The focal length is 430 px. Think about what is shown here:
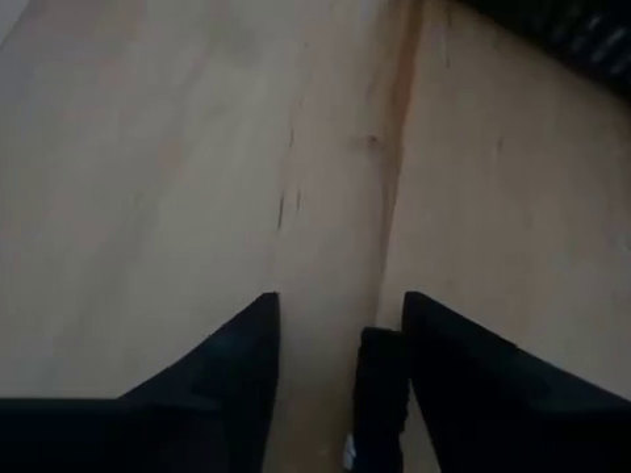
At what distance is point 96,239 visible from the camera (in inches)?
4.32

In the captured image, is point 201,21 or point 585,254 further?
point 201,21

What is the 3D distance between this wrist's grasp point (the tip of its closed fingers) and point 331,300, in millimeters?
6

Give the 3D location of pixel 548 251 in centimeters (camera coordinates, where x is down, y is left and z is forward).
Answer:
(0.4, -6.3, 11.7)

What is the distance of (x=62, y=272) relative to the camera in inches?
4.18

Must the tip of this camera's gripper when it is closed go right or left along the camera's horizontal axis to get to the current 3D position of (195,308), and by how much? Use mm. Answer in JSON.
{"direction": "left", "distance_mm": 36}

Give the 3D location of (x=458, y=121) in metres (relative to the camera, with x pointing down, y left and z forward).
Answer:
(-0.034, -0.043, 0.130)

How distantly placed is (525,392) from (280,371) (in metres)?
0.05

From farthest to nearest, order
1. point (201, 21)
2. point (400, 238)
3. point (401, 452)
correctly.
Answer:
point (201, 21) > point (400, 238) > point (401, 452)

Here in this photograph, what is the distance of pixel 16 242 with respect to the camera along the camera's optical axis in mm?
108

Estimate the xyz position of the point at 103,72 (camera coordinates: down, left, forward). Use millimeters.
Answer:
(-50, 65, 128)

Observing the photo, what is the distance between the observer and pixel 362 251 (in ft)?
0.37

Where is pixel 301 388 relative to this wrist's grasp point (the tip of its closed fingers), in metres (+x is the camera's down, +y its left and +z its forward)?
(0.016, 0.009, -0.011)

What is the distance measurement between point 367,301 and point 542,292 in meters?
0.05

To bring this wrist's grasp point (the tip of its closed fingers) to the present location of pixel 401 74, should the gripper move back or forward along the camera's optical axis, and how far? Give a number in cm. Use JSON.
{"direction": "forward", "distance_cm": 2.5}

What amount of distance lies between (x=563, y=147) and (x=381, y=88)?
5.6cm

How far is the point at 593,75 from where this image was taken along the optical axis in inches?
5.36

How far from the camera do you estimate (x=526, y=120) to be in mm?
131

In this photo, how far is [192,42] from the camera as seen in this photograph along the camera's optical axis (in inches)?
5.29

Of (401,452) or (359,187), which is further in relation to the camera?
(359,187)

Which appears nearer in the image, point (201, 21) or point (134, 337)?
point (134, 337)

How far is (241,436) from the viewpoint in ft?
0.22

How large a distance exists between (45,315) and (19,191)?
0.121ft

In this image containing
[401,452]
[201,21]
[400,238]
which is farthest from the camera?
[201,21]

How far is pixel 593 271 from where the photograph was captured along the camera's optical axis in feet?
0.38

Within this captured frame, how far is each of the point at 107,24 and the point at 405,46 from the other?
0.10 m

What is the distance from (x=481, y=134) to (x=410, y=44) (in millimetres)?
38
